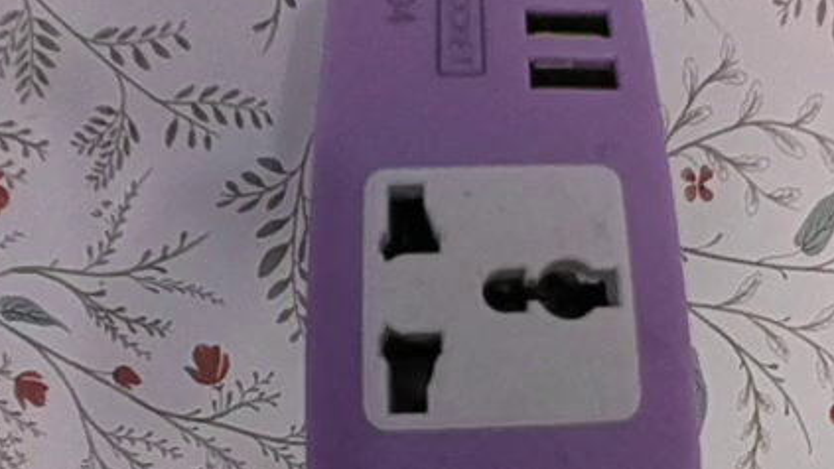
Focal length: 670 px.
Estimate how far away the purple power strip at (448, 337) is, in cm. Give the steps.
True size ≈ 4.5 cm
Endpoints: (310, 342), (686, 329)
Apparent size = √((686 − 310)² + (342 − 329)²) = 376 px
Depth = focal length × true size / apparent size = 670 × 4.5 / 376 = 8.0 cm
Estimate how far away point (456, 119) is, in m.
0.085
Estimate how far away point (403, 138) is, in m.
0.084
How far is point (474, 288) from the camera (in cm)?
8.0
